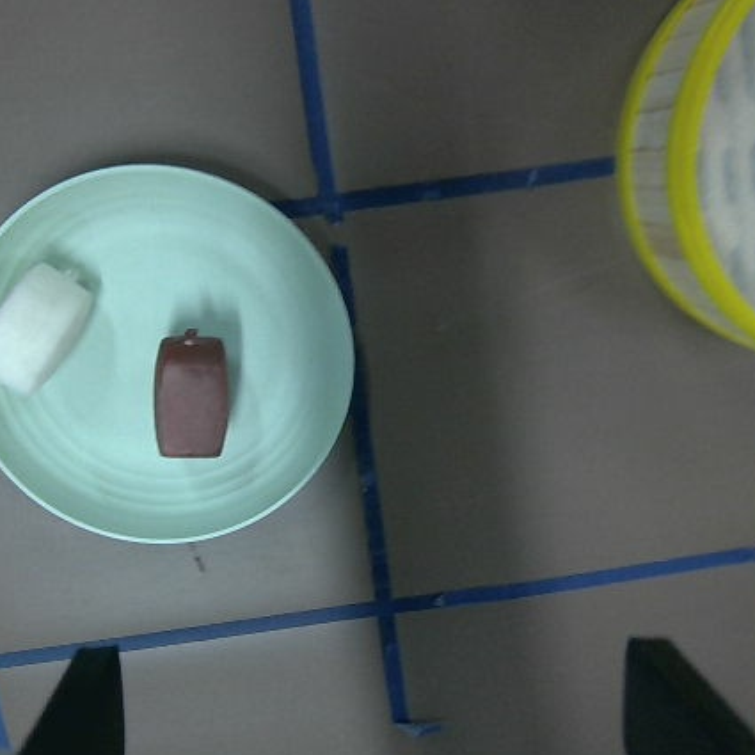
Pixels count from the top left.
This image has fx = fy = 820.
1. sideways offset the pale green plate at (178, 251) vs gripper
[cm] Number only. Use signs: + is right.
-7.9
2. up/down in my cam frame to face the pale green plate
up
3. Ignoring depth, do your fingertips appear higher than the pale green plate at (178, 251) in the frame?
no
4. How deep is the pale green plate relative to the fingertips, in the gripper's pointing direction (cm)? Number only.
27.6
